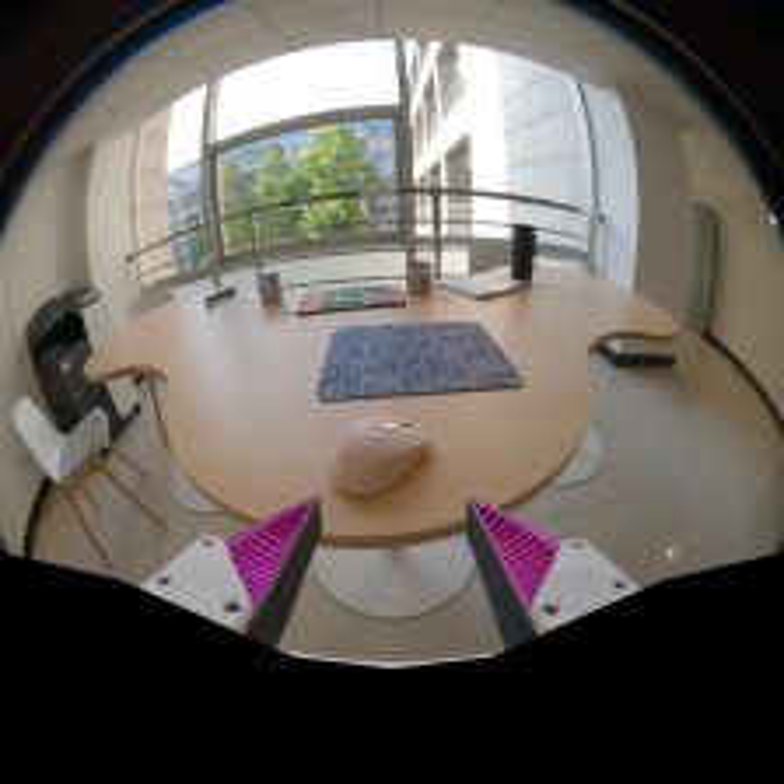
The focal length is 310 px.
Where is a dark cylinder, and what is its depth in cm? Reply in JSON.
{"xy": [523, 239], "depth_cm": 89.5}
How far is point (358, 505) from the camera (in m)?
0.27
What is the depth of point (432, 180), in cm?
188.6
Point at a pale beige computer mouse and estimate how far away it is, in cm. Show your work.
Pixel: (372, 453)
Edges: (340, 487), (407, 420)
Span in the image = √((407 - 340)² + (487 - 420)²) = 95 px
True span ≈ 9.5 cm
Distance = focal length · true span / span in the image = 310 · 9.5 / 95 = 31.0 cm
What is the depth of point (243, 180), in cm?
170.1
